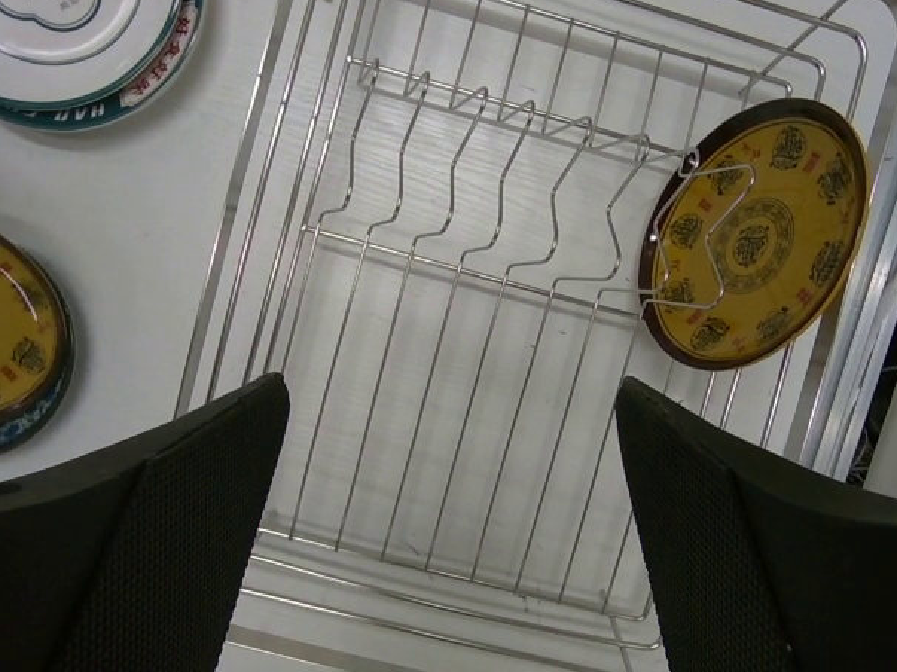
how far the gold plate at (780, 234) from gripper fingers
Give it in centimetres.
approximately 24 cm
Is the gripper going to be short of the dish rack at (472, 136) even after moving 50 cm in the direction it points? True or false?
false
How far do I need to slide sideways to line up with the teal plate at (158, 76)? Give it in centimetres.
19 cm to the left
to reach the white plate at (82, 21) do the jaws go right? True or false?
false
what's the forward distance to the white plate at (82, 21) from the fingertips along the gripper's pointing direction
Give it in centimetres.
approximately 29 cm
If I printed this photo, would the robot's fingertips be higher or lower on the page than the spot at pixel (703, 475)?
higher
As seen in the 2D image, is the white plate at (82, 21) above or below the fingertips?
above
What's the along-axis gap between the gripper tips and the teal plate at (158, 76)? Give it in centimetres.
approximately 26 cm
